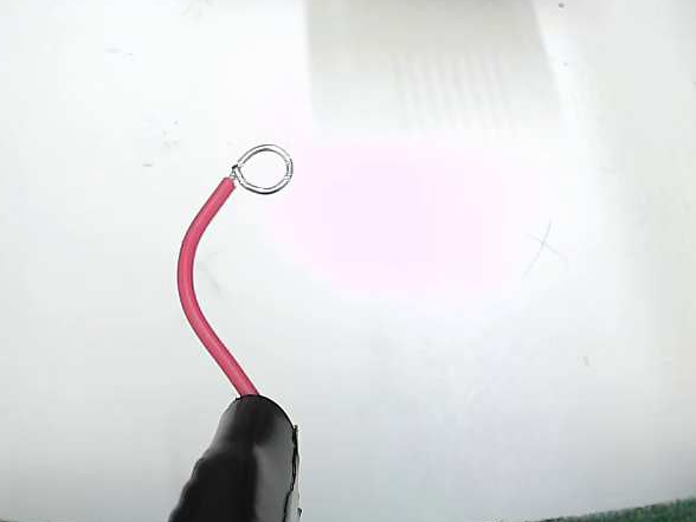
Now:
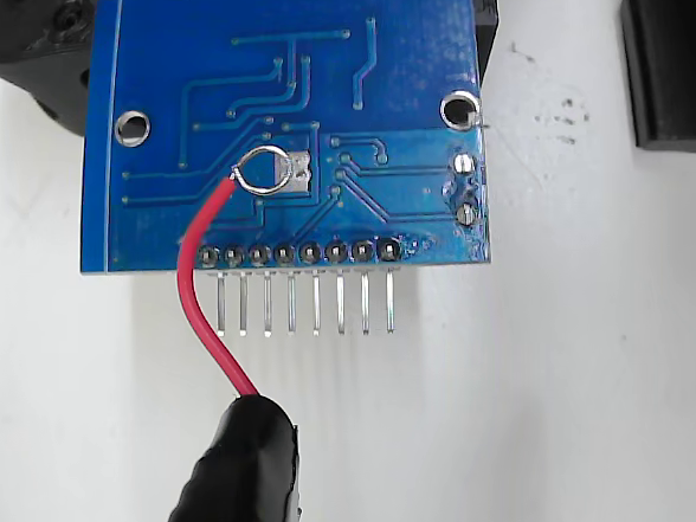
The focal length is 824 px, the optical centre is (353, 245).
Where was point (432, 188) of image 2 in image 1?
out of view
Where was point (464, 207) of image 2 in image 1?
out of view
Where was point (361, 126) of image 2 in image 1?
out of view
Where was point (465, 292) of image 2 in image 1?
[575, 46]
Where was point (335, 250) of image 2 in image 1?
out of view
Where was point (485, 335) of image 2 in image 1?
[595, 73]
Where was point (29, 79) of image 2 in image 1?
out of view
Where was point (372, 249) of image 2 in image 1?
out of view
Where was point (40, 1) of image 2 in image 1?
out of view
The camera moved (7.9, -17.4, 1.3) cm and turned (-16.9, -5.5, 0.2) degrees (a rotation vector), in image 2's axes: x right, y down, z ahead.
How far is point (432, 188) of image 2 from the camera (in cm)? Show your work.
Same point in image 1: out of view, so can't triangulate
Depth ≈ 16.9 cm
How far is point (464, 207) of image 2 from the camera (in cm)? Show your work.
Same point in image 1: out of view, so can't triangulate
Depth ≈ 16.8 cm
